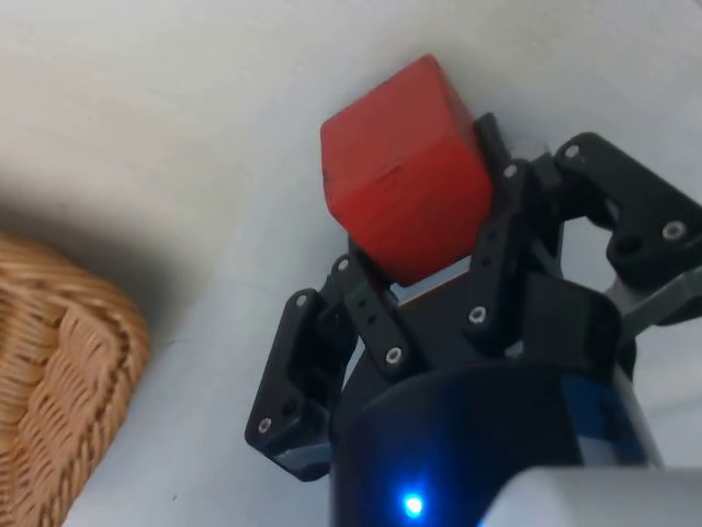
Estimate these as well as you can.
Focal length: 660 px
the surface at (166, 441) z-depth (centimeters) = 38.0
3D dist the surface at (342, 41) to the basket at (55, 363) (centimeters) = 19.4
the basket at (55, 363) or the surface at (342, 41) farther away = basket at (55, 363)
